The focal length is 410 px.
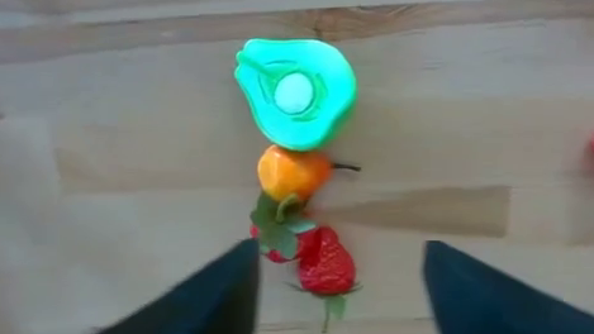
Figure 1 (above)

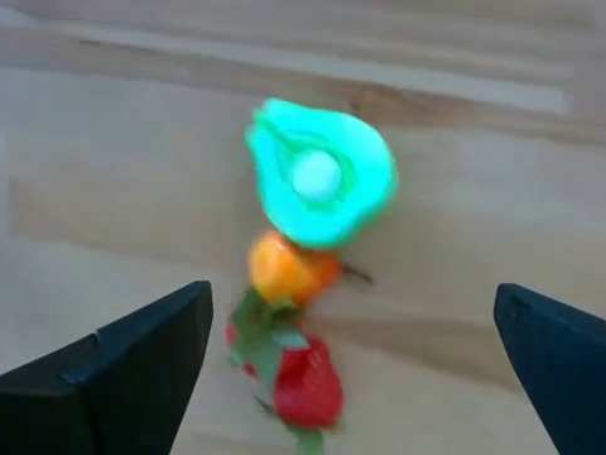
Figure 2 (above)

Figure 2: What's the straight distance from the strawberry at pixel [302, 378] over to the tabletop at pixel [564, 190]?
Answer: About 13 cm.
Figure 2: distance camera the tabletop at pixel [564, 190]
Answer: About 17 cm.
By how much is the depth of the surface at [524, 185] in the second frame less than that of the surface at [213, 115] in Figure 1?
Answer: 4 cm.
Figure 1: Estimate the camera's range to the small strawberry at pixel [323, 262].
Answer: About 21 cm.
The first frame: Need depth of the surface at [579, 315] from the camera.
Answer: About 6 cm.
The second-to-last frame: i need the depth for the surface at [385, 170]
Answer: About 22 cm.
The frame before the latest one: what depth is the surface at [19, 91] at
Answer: About 21 cm.
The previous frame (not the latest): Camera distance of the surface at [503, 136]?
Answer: About 21 cm.
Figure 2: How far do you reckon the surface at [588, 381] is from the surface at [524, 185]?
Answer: About 11 cm.
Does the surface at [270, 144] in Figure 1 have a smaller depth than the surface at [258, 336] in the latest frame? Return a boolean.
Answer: False
